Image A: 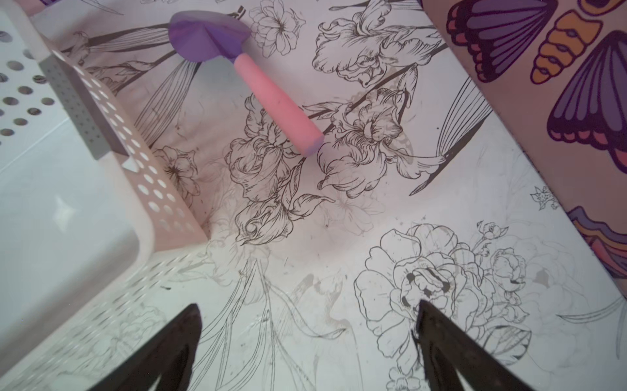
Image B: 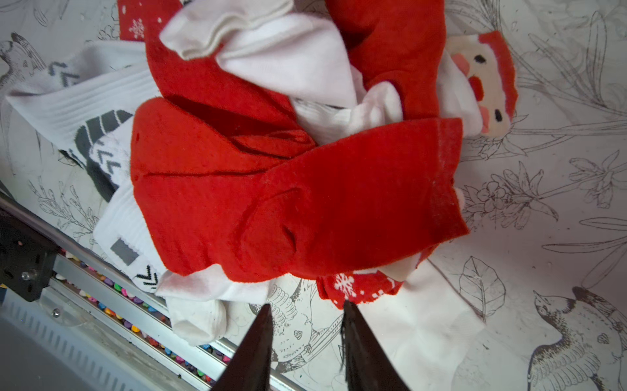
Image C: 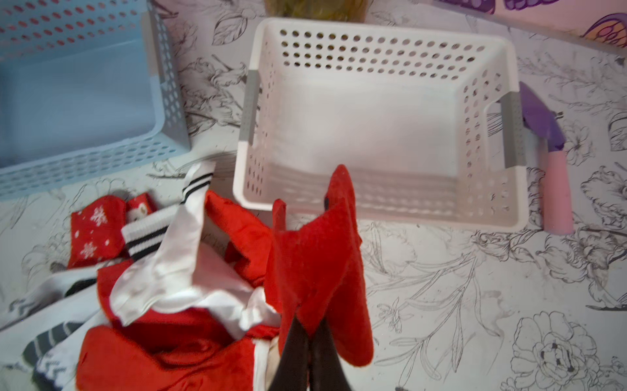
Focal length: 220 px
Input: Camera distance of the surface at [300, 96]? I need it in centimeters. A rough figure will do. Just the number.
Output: 33
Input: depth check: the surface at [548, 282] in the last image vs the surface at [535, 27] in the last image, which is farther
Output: surface at [535, 27] in the last image
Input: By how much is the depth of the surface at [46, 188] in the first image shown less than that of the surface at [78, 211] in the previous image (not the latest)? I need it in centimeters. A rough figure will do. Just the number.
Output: 4
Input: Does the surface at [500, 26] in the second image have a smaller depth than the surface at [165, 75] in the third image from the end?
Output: Yep.
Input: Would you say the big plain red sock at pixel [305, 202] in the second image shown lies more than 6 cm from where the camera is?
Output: Yep.
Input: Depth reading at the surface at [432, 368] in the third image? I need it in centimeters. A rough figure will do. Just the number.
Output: 27
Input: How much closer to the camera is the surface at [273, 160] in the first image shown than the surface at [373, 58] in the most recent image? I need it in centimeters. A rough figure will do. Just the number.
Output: 9
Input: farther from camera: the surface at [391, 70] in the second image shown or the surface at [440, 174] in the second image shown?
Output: surface at [391, 70] in the second image shown
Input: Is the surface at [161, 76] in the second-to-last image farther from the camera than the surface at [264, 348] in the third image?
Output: Nope.
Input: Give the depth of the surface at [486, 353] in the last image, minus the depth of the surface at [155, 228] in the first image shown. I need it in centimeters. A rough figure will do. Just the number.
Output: 15
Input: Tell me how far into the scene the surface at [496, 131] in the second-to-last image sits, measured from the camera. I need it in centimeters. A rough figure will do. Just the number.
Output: 15
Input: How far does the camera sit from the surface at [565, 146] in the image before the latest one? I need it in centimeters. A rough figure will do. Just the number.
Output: 16
